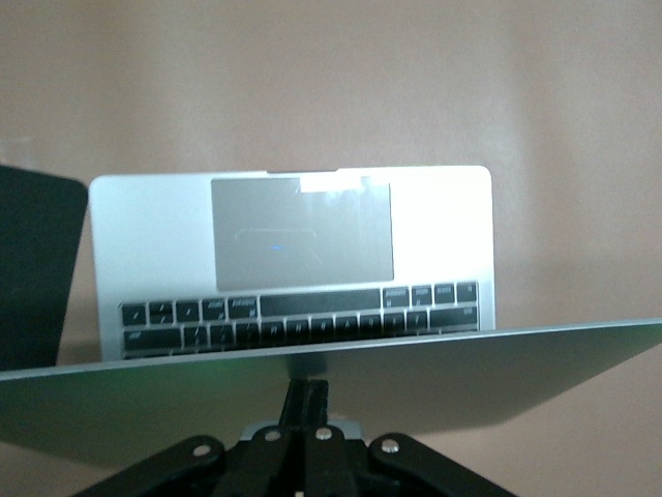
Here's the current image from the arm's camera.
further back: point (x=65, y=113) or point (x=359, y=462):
Point (x=65, y=113).
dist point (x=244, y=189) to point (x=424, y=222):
14 cm.
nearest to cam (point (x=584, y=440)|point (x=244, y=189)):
Point (x=244, y=189).
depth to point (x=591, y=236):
34 cm.
